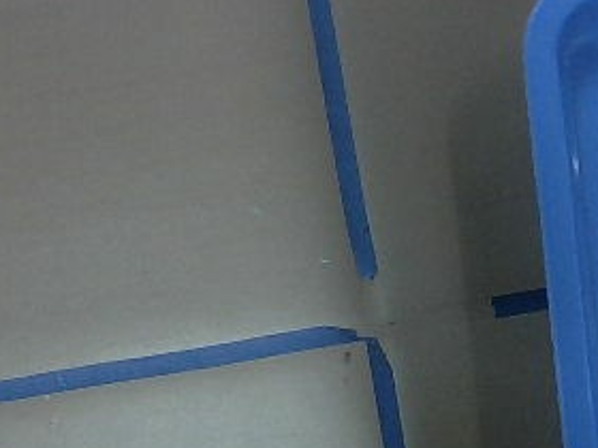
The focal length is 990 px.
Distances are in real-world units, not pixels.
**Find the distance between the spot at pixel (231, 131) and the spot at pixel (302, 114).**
The distance is about 0.034 m.

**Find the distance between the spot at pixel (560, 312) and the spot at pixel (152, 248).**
The distance is about 0.192 m.

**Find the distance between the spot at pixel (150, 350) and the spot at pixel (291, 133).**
The distance is about 0.123 m.

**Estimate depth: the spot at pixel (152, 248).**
Estimated at 0.475 m.

